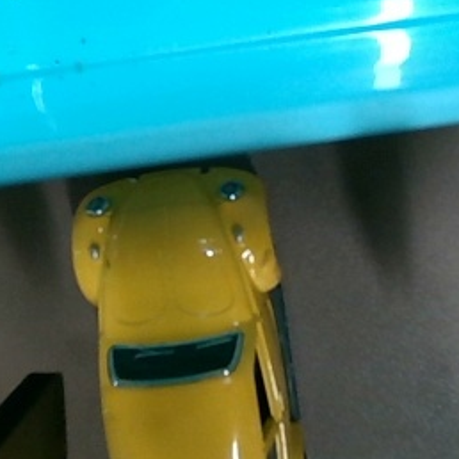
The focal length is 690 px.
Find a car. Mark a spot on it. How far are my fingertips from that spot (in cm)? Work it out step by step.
Where the fingertips would meet: at (268, 417), depth ≈ 16.4 cm
Car: at (177, 269), depth ≈ 15.8 cm
Ahead = object depth − fingertip depth = 15.8 − 16.4 = -0.6 cm
Right of the fingertips ≈ -2.1 cm
Down from the fingertips ≈ -3.6 cm
Distance = √(ahead² + right² + down²) = √((-0.6)² + (-2.1)² + (-3.6)²) = 4.2 cm
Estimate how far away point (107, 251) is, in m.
0.16
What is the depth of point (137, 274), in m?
0.16
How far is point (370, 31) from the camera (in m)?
0.17
